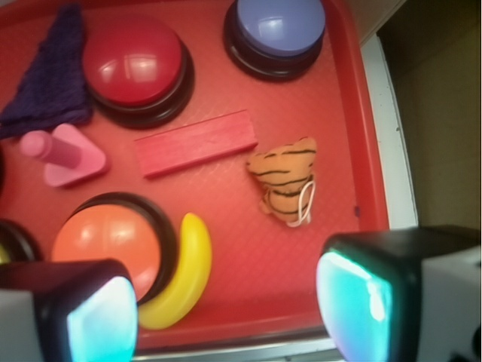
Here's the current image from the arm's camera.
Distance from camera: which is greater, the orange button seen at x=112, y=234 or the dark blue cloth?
dark blue cloth

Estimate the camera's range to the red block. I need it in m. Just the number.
0.188

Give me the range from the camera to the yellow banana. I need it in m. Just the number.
0.173

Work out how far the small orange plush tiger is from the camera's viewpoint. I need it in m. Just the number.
0.169

